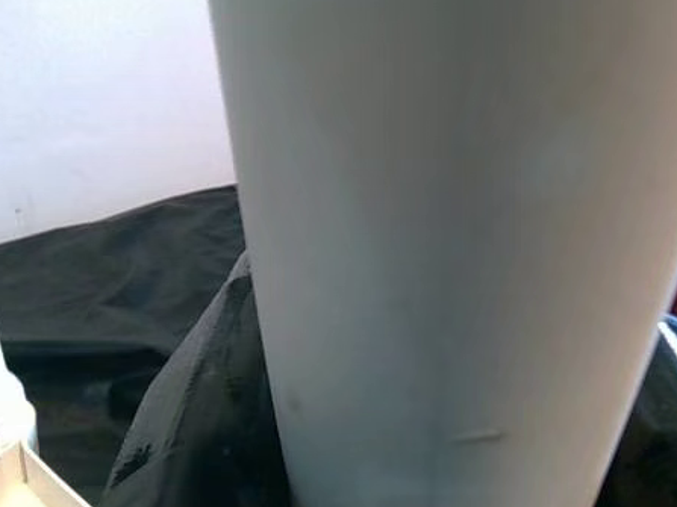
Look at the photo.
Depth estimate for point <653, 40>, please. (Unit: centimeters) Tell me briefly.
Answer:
Looks like 4.5 centimetres.
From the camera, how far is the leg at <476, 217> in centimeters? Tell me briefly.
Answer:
Depth: 5.3 centimetres.
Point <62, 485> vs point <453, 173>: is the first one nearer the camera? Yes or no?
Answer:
No
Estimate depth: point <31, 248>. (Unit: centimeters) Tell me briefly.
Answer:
About 61.6 centimetres.
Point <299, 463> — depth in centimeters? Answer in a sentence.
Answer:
It's roughly 6.3 centimetres from the lens.
